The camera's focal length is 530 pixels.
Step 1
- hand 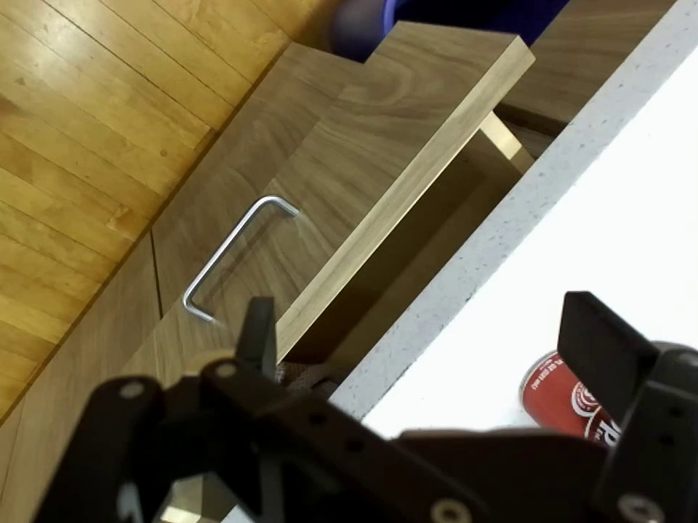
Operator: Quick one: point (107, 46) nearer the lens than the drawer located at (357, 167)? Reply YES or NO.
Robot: NO.
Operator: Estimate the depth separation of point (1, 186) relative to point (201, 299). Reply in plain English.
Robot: by 0.578 m
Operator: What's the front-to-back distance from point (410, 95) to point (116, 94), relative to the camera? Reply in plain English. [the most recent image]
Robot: 0.646 m behind.
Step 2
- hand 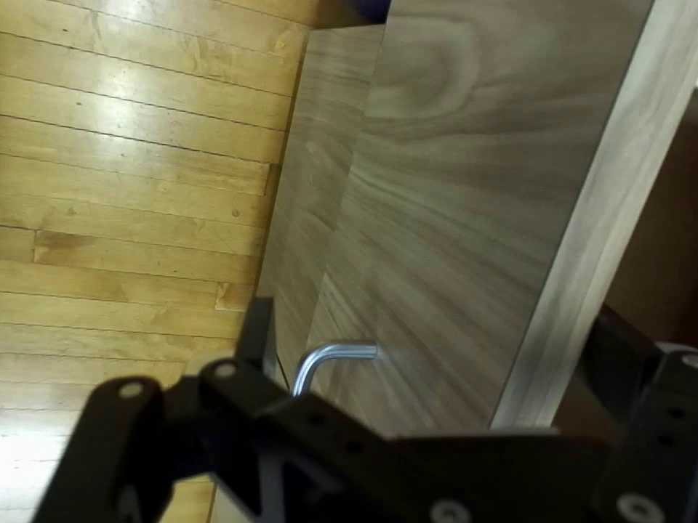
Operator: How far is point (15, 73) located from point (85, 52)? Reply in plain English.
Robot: It comes to 0.109 m.
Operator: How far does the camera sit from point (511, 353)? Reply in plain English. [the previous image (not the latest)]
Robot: Somewhere near 0.345 m.
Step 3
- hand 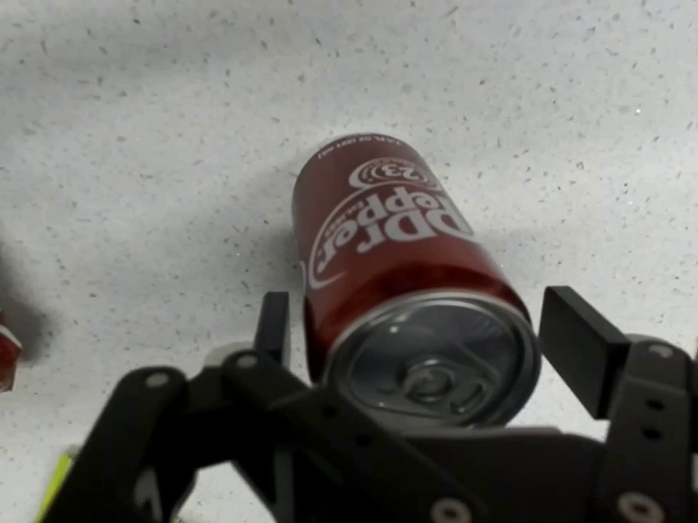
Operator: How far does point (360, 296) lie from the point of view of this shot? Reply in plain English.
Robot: Its depth is about 0.122 m.
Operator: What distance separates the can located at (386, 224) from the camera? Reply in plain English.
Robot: 0.138 m from the camera.
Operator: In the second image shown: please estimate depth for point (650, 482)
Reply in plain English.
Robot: The camera is 0.077 m from point (650, 482).
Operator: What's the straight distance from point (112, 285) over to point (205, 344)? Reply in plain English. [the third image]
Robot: They're about 0.049 m apart.
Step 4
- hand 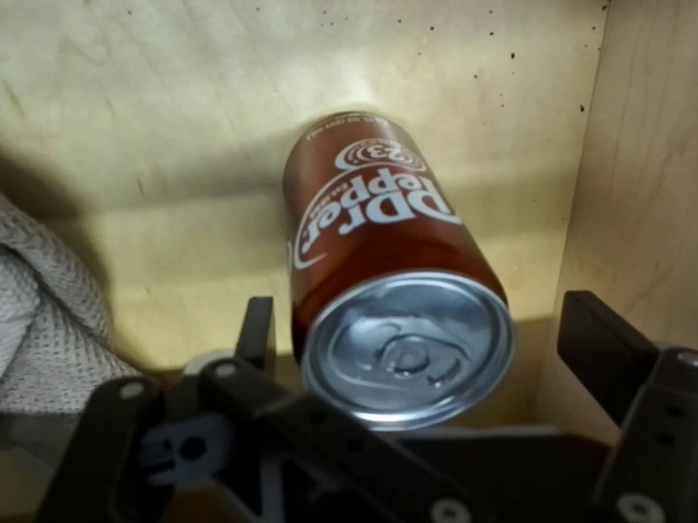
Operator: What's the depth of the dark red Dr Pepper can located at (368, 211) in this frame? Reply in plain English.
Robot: The camera is 0.143 m from the dark red Dr Pepper can located at (368, 211).
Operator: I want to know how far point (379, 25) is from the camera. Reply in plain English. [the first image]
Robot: 0.628 m.
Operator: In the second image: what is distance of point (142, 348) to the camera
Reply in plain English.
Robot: 1.026 m or so.
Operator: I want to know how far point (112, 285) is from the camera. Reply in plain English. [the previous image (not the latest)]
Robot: Depth: 0.219 m.
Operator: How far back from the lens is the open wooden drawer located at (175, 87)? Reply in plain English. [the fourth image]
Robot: The camera is 0.187 m from the open wooden drawer located at (175, 87).
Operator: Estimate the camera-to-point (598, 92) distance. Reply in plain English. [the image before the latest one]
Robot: It's roughly 0.207 m from the lens.
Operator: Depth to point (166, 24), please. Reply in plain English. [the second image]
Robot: Maybe 0.839 m.
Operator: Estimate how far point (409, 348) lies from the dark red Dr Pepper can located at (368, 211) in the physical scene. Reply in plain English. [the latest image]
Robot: Looks like 0.037 m.
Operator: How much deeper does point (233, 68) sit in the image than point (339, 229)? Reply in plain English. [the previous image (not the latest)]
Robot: Around 0.036 m deeper.
